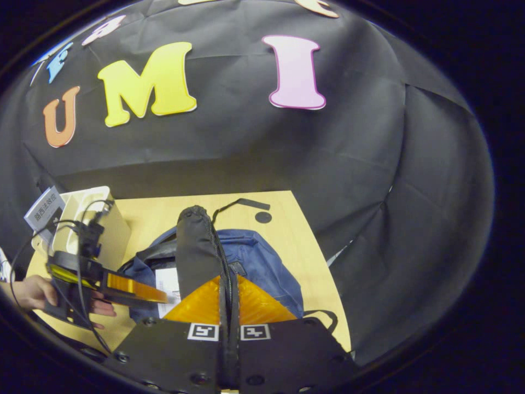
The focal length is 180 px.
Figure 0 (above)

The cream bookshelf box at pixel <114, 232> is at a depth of 38 cm.
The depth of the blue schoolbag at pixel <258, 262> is 40 cm.
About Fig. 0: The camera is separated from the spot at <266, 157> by 60 cm.
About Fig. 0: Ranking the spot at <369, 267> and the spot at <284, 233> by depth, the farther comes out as the spot at <369, 267>.
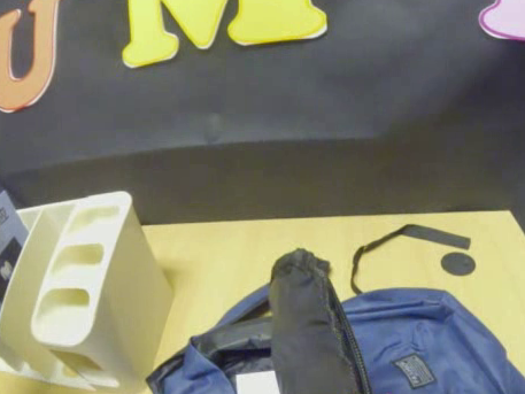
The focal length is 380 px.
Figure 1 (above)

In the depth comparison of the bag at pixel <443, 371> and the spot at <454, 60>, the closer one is the bag at pixel <443, 371>.
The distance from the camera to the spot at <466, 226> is 61 cm.
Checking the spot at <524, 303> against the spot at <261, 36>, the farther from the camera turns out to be the spot at <261, 36>.
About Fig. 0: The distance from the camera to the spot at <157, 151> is 52 cm.
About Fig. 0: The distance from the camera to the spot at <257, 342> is 5 cm.
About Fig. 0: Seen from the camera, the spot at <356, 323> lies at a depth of 60 cm.
